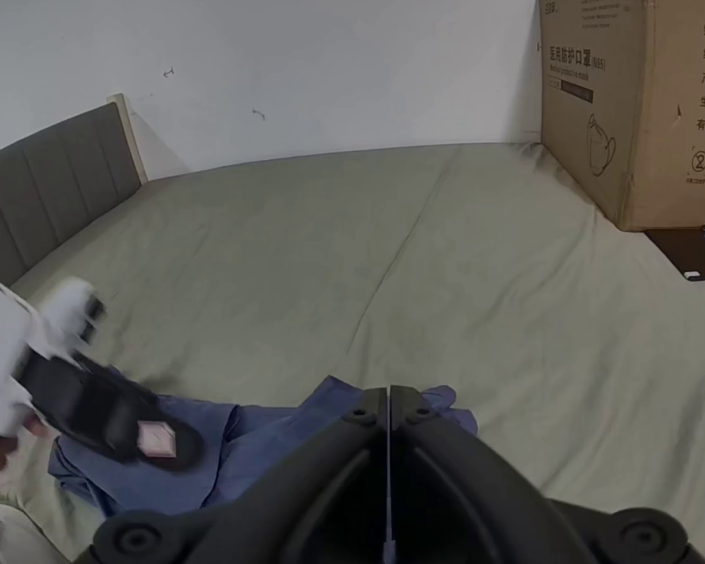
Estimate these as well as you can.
Please report the distance between the lens and the spot at pixel (410, 89). I need it in inches. Digits only. Answer: 39.1
Relative to the camera, is the spot at pixel (520, 427) nearer than the spot at pixel (381, 351)? True or false? Answer: true
When you look at this photo, can you tell me which of the two, the spot at pixel (608, 210) or the spot at pixel (490, 273), is positioned farther away from the camera that took it? Answer: spot at pixel (608, 210)
Please give distance of the spot at pixel (381, 351) from the spot at pixel (307, 457). I need it in inches. Digits only. Answer: 13.4
how far away is the spot at pixel (281, 252) from the camera in this shot
I need it in inches. Digits only. Answer: 25.1
